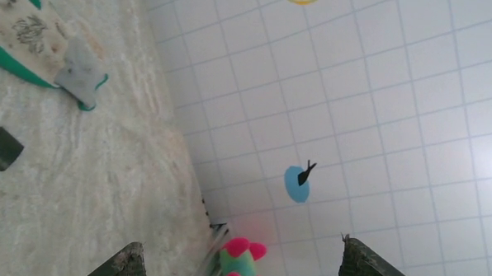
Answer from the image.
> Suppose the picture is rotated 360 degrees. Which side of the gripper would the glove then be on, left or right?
left
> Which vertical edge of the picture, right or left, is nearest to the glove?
left
